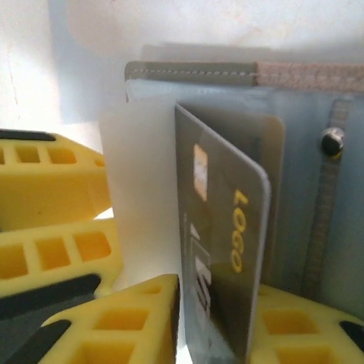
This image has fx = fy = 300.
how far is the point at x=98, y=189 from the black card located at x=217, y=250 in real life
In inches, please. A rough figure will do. about 3 inches
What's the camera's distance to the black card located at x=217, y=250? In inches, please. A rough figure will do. about 3 inches
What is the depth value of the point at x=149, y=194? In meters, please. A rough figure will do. about 0.09 meters
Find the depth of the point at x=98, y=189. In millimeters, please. about 129 millimeters
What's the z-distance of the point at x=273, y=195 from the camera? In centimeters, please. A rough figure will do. about 8 centimeters
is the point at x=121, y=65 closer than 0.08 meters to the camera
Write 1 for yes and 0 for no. 0
